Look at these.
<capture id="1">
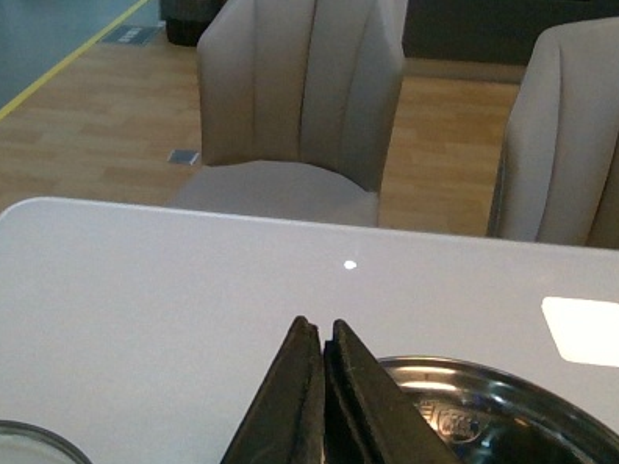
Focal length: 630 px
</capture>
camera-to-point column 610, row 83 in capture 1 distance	45.3 inches.
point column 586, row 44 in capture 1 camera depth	44.9 inches.
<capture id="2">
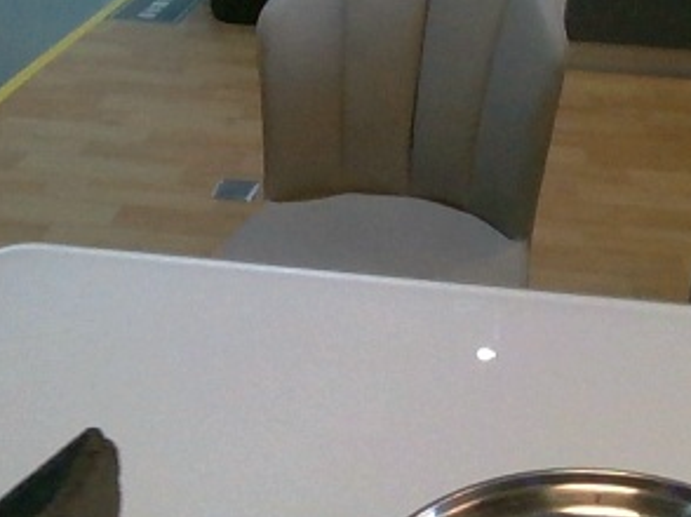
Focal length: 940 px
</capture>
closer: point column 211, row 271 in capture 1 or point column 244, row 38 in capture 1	Point column 211, row 271 in capture 1.
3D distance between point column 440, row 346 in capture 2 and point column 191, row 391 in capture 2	7.6 inches.
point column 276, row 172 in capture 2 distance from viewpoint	61.2 inches.
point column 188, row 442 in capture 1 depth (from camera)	19.7 inches.
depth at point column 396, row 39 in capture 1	53.3 inches.
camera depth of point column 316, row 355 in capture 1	3.6 inches.
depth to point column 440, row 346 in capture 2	28.5 inches.
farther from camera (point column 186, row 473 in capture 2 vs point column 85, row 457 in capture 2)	Point column 186, row 473 in capture 2.
